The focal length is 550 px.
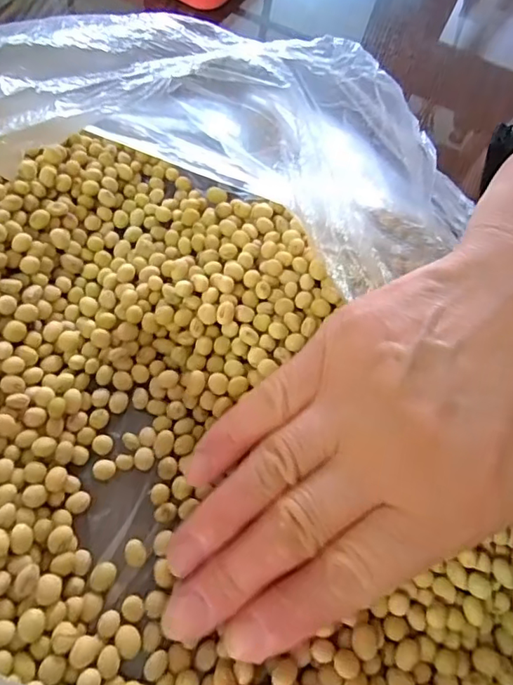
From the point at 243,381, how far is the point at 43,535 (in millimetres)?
83

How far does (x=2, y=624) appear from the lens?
18.2cm

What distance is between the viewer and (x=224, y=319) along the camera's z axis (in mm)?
215

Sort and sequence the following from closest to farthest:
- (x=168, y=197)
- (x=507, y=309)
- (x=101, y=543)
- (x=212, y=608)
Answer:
(x=507, y=309) < (x=212, y=608) < (x=101, y=543) < (x=168, y=197)

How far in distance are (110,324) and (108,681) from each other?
0.114 meters

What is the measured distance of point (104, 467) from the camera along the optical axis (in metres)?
0.209

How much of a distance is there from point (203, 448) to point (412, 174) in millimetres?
143

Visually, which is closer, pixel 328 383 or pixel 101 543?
pixel 328 383

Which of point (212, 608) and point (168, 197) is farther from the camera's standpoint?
point (168, 197)

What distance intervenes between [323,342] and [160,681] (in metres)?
0.115

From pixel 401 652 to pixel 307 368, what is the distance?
89 millimetres

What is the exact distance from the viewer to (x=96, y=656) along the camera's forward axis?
0.189m

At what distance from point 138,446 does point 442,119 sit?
258 millimetres

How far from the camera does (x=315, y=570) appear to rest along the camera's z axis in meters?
0.179

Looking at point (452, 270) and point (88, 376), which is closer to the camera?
point (452, 270)

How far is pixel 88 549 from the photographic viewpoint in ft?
0.664

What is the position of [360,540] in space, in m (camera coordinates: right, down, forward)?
(0.031, 0.056, 0.174)

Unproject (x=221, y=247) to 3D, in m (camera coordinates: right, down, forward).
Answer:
(-0.015, -0.042, 0.231)

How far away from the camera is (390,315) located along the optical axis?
0.178 metres

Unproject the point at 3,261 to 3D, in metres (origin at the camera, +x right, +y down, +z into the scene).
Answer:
(-0.098, -0.032, 0.211)

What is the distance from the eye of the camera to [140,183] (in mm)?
251

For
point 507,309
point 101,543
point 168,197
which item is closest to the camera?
point 507,309

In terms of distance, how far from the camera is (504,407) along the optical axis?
0.161 meters
